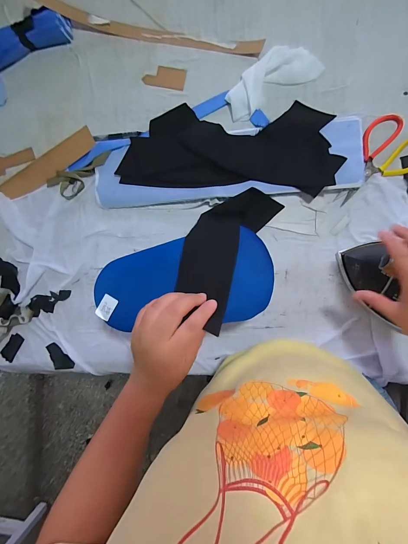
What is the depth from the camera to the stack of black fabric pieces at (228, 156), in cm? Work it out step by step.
Edge pixels: (128, 146), (346, 159)
Physical size across the view ≈ 40.0 cm
Size in pixels = sqrt((346 - 128)^2 + (159 - 146)^2) = 218 px
Focal length ≈ 260 px
Distance from the camera = focal length * physical size / size in pixels = 260 * 40.0 / 218 = 47.7 cm
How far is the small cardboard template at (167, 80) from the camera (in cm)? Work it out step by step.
Edge pixels: (142, 77), (184, 84)
Physical size across the view ≈ 8.5 cm
Size in pixels = sqrt((184 - 142)^2 + (84 - 77)^2) = 43 px
Distance from the camera = focal length * physical size / size in pixels = 260 * 8.5 / 43 = 51.4 cm
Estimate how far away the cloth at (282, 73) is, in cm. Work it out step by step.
Edge pixels: (231, 115), (321, 62)
Physical size across the view ≈ 19.4 cm
Size in pixels = sqrt((321 - 231)^2 + (115 - 62)^2) = 104 px
Distance from the camera = focal length * physical size / size in pixels = 260 * 19.4 / 104 = 48.5 cm
